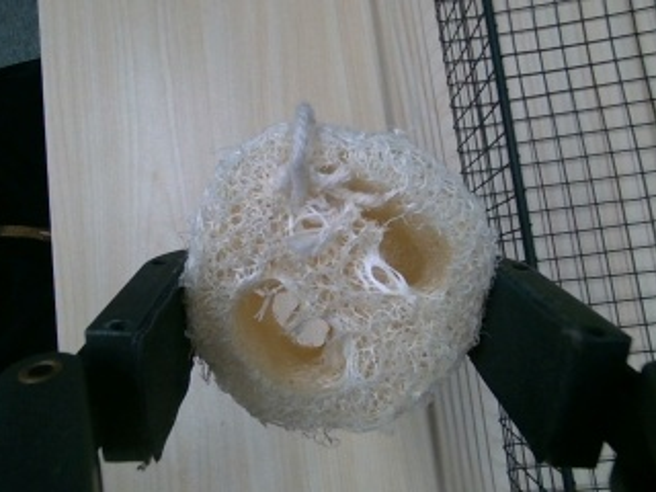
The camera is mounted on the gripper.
Pixel (x=415, y=87) is how far from the camera? Reply in plain English. 26.0 cm.
Please estimate how far pixel (x=474, y=269) lies from pixel (x=398, y=285). Reply in plain English. About 1.3 cm apart.
Tell me the distance from the viewpoint to pixel (x=15, y=302). Reply in plain English. Roughly 34.9 cm from the viewpoint.
Can you tell if pixel (x=367, y=361) is more than 3 cm away from the camera? yes
60 cm — is pixel (x=162, y=462) closer than that to the camera? yes
Give me the depth of pixel (x=474, y=269). Reply in plain English. It's 7.5 cm away.
